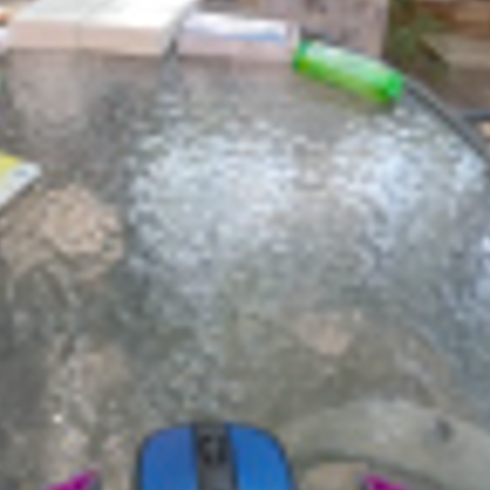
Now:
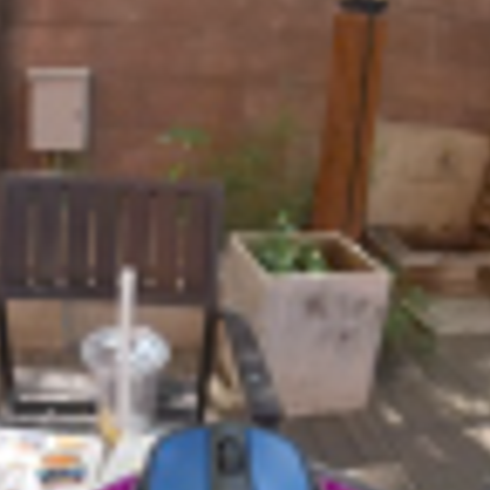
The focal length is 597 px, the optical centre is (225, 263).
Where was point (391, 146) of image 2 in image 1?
out of view
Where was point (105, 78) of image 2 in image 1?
out of view
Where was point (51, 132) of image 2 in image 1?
out of view
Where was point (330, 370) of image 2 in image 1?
hidden
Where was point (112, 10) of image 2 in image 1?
out of view
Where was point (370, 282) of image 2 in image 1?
out of view
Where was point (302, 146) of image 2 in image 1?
out of view
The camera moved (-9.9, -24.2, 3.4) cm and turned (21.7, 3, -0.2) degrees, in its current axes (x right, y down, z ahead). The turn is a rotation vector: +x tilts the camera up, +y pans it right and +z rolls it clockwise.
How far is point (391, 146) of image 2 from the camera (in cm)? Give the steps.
Same point in image 1: out of view, so can't triangulate
Depth ≈ 336.3 cm
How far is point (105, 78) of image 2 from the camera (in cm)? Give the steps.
Same point in image 1: out of view, so can't triangulate
Depth ≈ 319.1 cm
